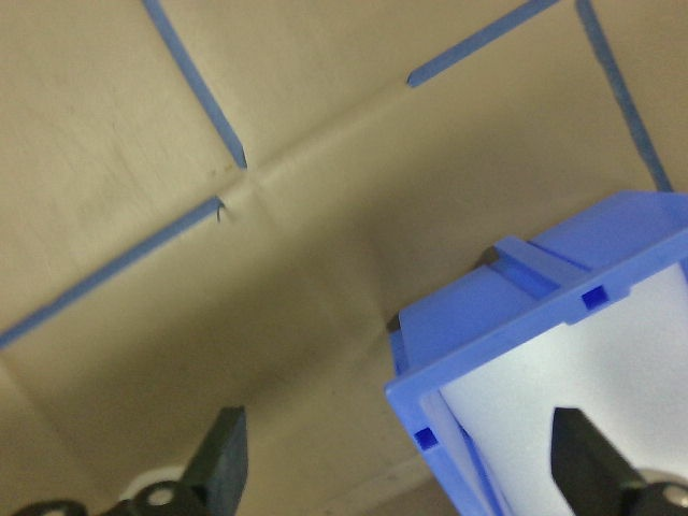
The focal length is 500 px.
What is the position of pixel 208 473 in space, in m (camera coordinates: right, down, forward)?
(-0.031, 0.047, 0.110)

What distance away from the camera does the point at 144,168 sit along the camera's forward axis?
13.57 inches

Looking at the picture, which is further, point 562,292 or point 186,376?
point 186,376

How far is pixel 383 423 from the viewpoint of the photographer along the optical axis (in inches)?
14.79

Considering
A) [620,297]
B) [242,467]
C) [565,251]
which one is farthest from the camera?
[565,251]

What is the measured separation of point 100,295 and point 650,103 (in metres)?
0.40

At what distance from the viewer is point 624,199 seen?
317mm

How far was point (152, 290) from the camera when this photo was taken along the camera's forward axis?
361 millimetres

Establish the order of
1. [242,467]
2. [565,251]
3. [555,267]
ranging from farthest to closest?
[565,251] > [555,267] > [242,467]

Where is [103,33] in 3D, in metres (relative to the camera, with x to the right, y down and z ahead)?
(-0.162, -0.149, 0.329)

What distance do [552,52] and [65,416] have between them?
43.8 centimetres

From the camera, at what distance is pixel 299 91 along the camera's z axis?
13.10 inches

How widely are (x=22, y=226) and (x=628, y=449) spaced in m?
0.47

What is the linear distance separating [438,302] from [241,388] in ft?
0.53

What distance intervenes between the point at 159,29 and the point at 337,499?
363 millimetres

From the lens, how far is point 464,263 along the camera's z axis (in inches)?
13.85

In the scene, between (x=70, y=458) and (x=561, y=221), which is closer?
(x=561, y=221)

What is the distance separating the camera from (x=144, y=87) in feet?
1.10

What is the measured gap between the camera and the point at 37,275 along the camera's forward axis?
36.1 cm

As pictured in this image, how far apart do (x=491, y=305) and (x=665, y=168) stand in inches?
6.70

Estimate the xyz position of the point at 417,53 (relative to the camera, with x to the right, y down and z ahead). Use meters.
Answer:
(0.045, -0.135, 0.326)

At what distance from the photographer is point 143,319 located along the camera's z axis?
36.5 centimetres
